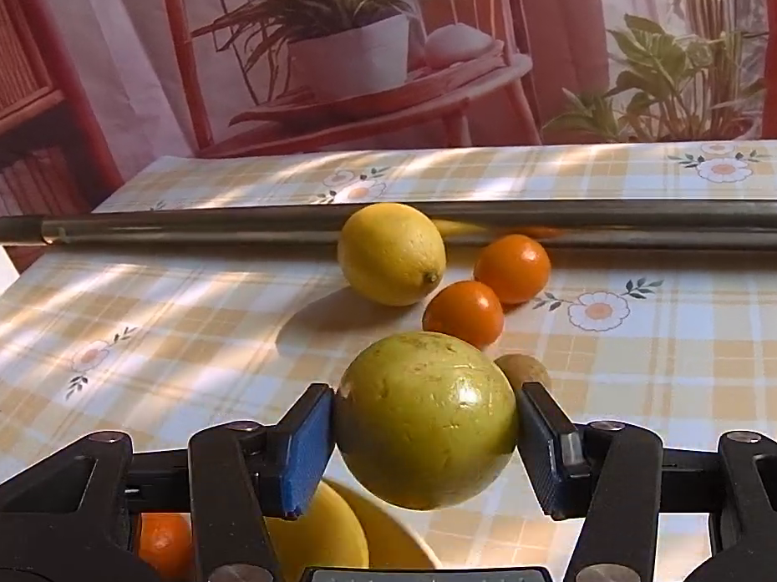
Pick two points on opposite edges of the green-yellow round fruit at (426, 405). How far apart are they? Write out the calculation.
Actual size ≈ 4.0 cm
Endpoints: (426, 331), (426, 510)
Apparent size = 510 - 331 = 179 px
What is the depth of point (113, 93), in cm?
65.5
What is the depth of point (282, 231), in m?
0.420
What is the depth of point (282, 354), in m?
0.340
